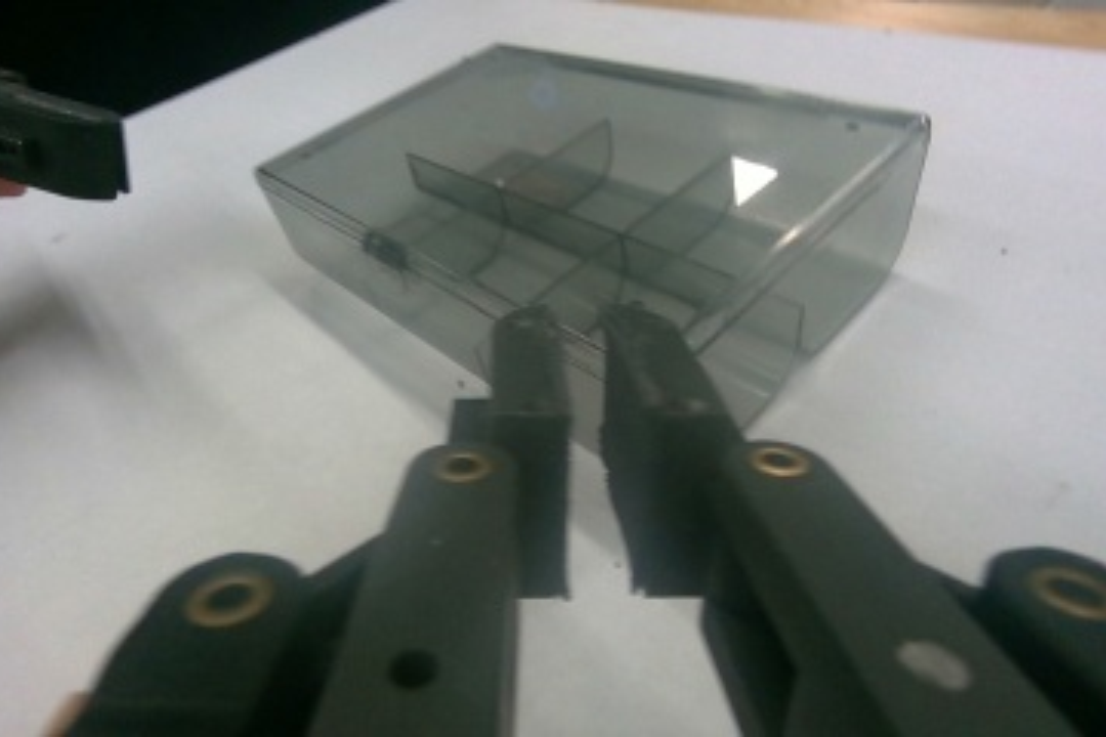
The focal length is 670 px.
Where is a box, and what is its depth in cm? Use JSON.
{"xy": [569, 182], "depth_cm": 27.0}
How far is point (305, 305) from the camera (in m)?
0.260
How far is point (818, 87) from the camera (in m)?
0.309
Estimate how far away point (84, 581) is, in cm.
18.3
